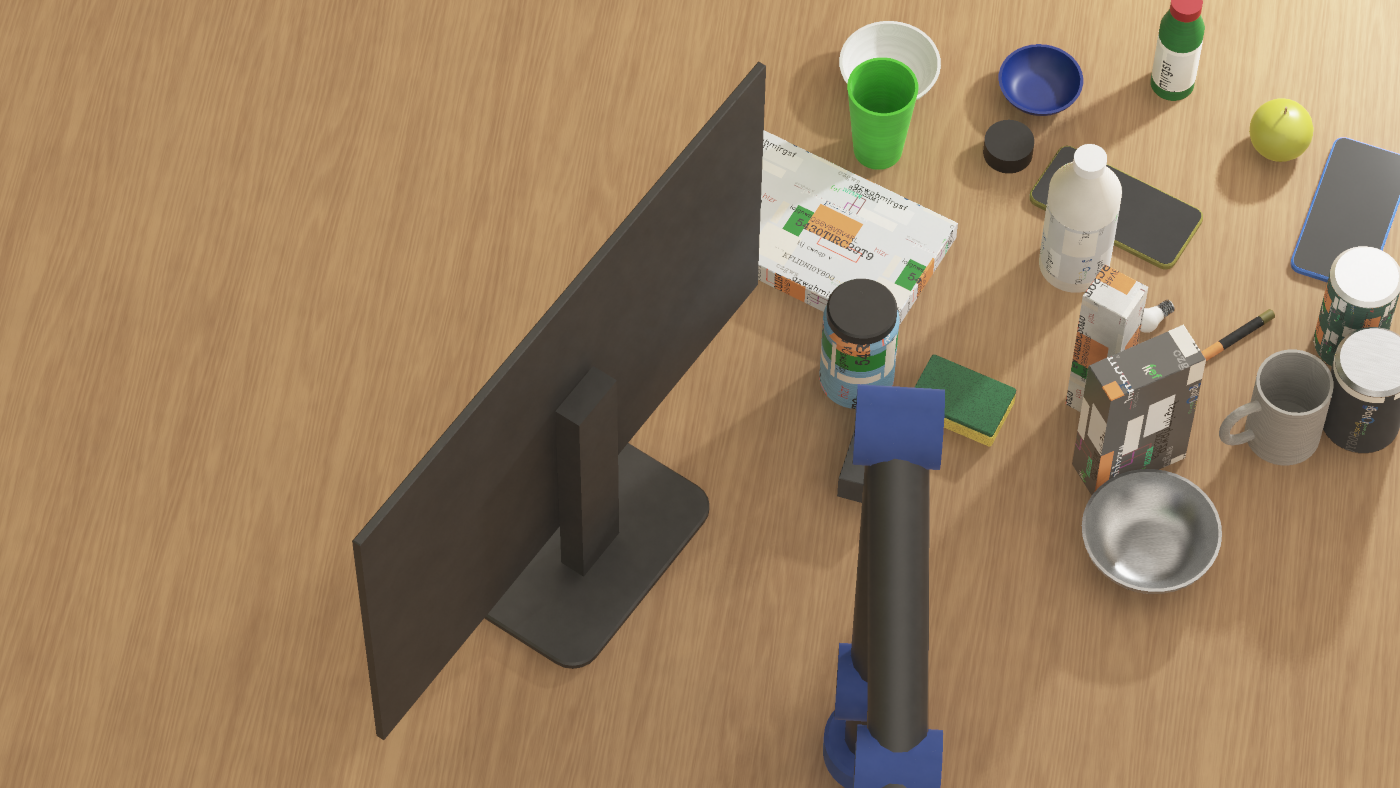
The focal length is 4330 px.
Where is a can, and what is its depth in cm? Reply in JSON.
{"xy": [1356, 297], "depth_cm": 392.4}
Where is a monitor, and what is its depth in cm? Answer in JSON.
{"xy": [557, 434], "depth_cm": 370.5}
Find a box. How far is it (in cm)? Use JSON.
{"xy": [1105, 325], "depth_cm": 385.8}
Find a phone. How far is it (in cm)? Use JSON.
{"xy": [1348, 206], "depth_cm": 411.0}
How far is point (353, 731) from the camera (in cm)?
382.8
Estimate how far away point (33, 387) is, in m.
4.005
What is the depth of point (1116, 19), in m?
4.229
